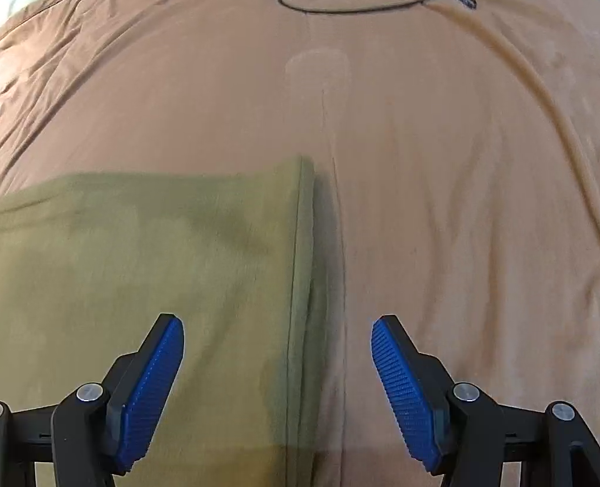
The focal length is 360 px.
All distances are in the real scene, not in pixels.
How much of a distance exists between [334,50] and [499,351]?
265mm

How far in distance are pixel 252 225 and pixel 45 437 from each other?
0.551 feet

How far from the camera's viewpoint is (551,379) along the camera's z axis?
0.17 m

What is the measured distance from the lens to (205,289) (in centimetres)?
20.0

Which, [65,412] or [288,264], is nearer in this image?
[65,412]

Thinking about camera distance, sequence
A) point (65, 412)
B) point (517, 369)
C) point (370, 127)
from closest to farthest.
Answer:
point (65, 412) → point (517, 369) → point (370, 127)

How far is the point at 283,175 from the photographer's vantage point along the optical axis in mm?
230

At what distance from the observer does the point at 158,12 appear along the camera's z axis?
0.38m

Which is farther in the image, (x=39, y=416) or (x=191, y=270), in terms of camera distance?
(x=191, y=270)

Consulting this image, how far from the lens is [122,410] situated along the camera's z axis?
0.07 meters

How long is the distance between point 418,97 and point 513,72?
96mm

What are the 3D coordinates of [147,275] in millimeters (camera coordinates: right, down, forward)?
(-90, 20, 209)

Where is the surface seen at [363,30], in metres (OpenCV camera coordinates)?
(0.061, -0.192, 0.295)

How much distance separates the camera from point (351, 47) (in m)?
0.29

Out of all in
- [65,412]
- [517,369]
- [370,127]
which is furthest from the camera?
[370,127]

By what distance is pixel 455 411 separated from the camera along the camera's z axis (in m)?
0.07

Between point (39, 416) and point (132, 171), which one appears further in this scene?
point (132, 171)

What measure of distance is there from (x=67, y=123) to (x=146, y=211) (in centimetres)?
20.7

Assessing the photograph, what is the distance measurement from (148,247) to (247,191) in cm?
7.1

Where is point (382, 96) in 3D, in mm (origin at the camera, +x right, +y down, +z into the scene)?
(64, -112, 265)

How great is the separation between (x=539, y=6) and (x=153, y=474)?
0.53m

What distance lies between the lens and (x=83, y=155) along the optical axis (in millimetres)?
299

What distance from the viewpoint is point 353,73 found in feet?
0.91
